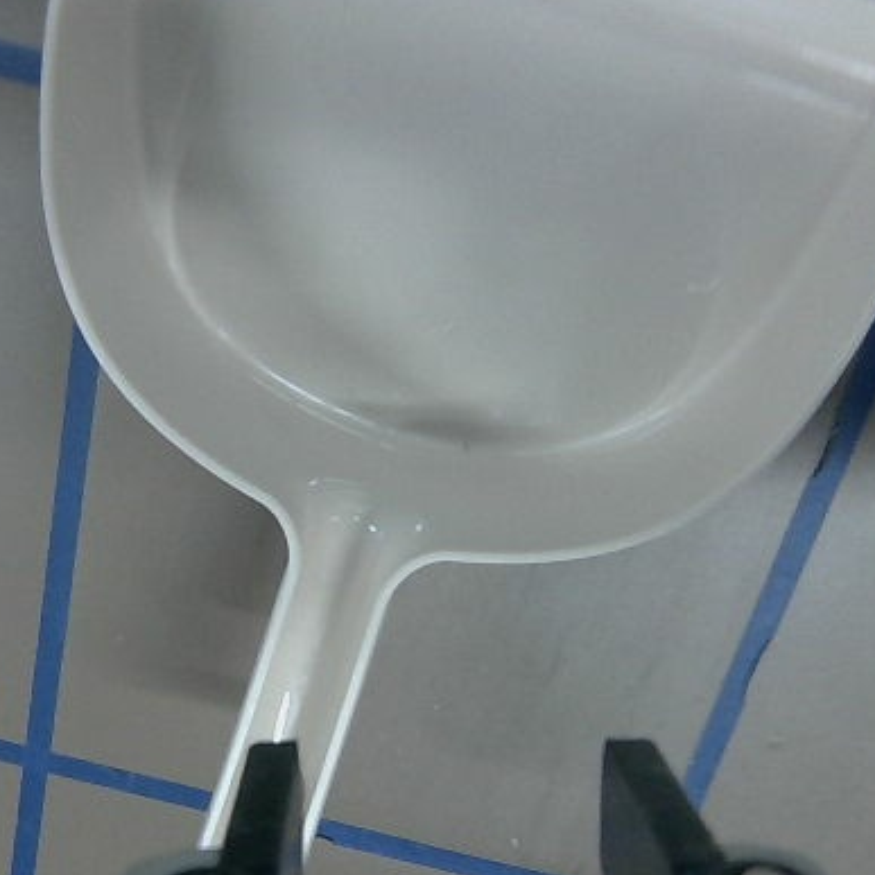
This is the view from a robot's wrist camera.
What forward advance puts the fingertips level with the handle at <353, 555>? Use cm. A rough figure will do. Leave out the unit. -> 13
For a straight-on approach to the handle at <353, 555>, what lateral and vertical repositioning does the gripper need first? Use cm. A rough figure will do. -> left 2, then up 0
